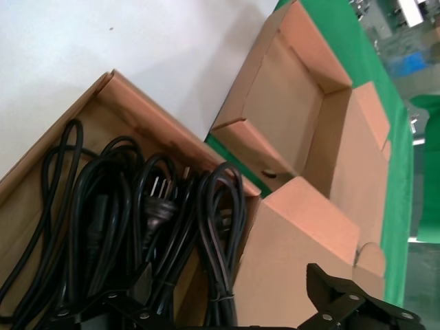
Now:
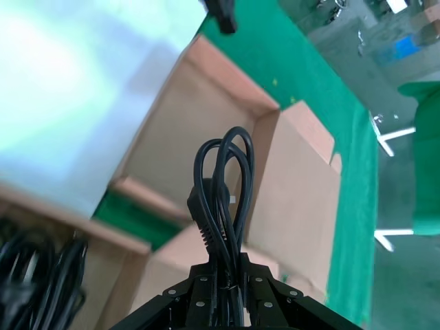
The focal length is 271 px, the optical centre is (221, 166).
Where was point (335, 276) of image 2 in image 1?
hidden
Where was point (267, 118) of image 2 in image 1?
[338, 95]
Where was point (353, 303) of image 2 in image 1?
[393, 288]
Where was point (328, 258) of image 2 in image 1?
[380, 239]
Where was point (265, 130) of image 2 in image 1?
[336, 105]
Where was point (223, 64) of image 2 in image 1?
[310, 33]
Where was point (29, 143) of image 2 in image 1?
[146, 74]
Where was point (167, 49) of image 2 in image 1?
[256, 11]
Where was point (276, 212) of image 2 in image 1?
[348, 183]
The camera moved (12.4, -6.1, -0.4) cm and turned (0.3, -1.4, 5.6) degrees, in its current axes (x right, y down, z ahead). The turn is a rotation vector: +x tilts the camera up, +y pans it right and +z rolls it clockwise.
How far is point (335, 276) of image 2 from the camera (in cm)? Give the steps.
Match in image 1: hidden, so can't triangulate
Estimated depth ≈ 53.4 cm
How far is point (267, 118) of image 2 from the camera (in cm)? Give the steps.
Match in image 1: (338, 95)
Lens distortion: small
With the camera's turn undone = (338, 95) rotated by (-0.3, 1.4, -5.6) degrees = (338, 84)
Disparity in x = 338 − 267 = 71 px
Pixels from centre = 338 − 221 = 117 px
Depth = (focal length × move right − pixels from centre × move ahead) / disparity = (271 × 12.4 − 117 × (-0.4)) / 71 = (3360.4 − (-46.8)) / 71 = 3407.2 / 71 = 48.0 cm
